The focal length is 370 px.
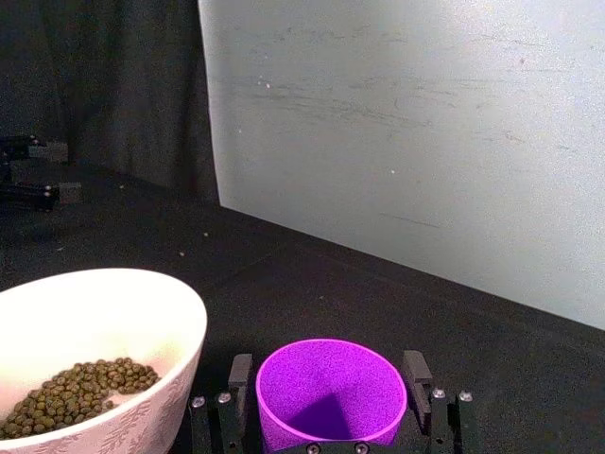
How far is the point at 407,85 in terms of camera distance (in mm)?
674

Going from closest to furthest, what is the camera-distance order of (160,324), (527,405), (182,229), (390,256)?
(160,324)
(527,405)
(182,229)
(390,256)

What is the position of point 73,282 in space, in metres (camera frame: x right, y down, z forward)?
(-0.149, 0.036, 0.240)

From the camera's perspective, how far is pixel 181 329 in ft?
0.766

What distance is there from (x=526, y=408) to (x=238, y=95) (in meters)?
0.840

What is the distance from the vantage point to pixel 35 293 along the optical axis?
22.7 centimetres

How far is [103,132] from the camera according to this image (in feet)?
2.763

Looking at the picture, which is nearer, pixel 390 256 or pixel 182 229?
pixel 182 229

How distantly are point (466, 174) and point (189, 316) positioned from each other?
1.925 feet

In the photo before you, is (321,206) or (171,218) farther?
(321,206)

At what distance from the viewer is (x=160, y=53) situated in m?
0.849

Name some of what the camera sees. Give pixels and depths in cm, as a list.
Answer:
- pale bowl (142, 289): 24.9 cm

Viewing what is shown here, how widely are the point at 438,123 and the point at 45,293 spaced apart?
63.5 cm

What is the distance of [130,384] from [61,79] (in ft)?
2.457

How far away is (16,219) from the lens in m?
0.508

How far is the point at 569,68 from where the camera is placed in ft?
1.776

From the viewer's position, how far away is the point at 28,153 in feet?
1.231

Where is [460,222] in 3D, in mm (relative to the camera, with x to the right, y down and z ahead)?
(297, -9, 694)
